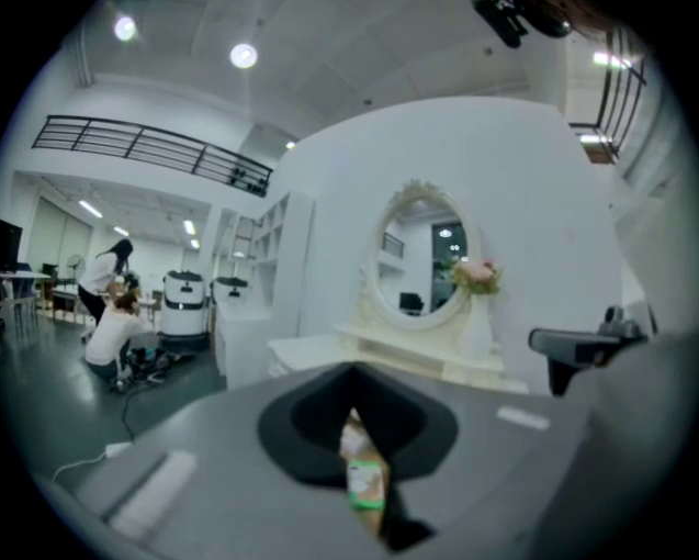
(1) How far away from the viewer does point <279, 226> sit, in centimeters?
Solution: 136.0 centimeters
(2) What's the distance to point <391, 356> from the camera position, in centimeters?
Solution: 67.5 centimeters
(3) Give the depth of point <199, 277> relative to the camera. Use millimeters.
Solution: 1792 millimeters
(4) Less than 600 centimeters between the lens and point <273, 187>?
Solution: yes
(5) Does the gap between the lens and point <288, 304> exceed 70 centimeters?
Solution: yes
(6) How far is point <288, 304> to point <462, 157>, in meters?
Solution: 1.490 meters
